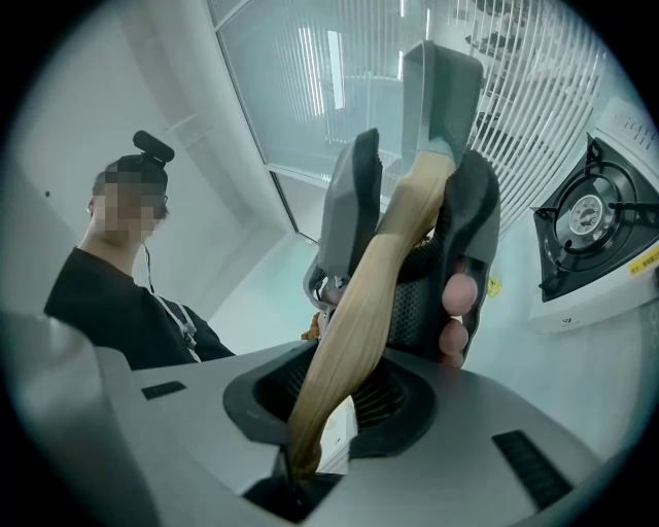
- Need depth of the surface at (200, 182) from the camera. (Unit: feet)
- 4.8 feet.
- Which of the surface at (312, 174) and the surface at (259, 203) is at the greater distance from the camera?
- The surface at (259, 203).
- I want to know how far the surface at (246, 190) is from the surface at (272, 185). (Unit: feet)
- 2.5 feet.
- Measured from the camera, is the surface at (276, 201) farther than the surface at (246, 190)?
- No.
